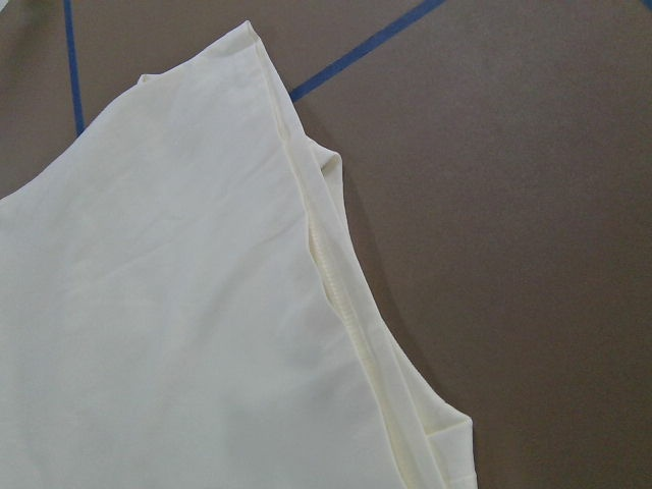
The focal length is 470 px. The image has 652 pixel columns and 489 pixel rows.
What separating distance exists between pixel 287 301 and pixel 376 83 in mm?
148

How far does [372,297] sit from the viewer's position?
25.3 cm

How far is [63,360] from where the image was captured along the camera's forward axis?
34.5 cm

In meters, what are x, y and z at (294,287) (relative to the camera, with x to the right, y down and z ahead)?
(-0.019, 0.026, 0.272)

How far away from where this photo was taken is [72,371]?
13.27 inches

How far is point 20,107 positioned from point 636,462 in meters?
0.598

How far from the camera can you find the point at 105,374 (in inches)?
12.70

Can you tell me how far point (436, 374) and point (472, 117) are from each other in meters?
0.140

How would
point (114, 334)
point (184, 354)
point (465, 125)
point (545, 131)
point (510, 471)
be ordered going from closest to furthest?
point (510, 471)
point (545, 131)
point (465, 125)
point (184, 354)
point (114, 334)

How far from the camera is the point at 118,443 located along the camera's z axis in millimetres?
300

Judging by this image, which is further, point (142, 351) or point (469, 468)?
point (142, 351)

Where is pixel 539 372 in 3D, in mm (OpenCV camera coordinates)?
(95, 58, 210)

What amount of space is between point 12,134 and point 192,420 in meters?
0.394

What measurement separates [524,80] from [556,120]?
0.101 ft

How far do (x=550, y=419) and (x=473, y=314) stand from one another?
56 millimetres

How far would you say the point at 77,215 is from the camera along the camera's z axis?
0.387 m

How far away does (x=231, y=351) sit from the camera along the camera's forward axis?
28.3cm

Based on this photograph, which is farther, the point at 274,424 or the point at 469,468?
the point at 274,424

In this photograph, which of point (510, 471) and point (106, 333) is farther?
point (106, 333)

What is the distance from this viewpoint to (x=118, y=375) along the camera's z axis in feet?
1.041

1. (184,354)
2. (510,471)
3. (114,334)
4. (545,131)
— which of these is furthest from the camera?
(114,334)

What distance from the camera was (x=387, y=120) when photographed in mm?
287

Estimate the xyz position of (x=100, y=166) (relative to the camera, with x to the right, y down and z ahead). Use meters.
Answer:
(-0.187, -0.063, 0.388)
